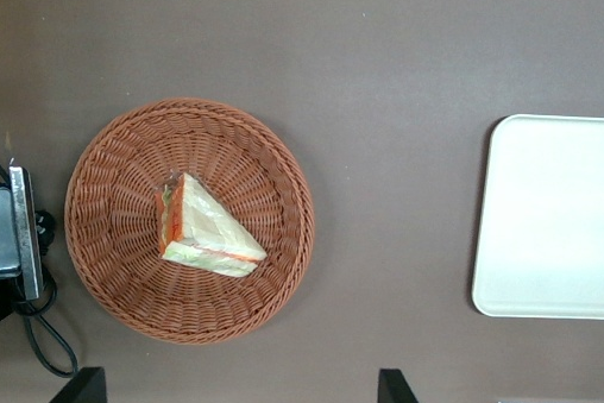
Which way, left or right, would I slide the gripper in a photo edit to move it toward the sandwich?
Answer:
Left
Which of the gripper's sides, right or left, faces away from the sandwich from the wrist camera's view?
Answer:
Right
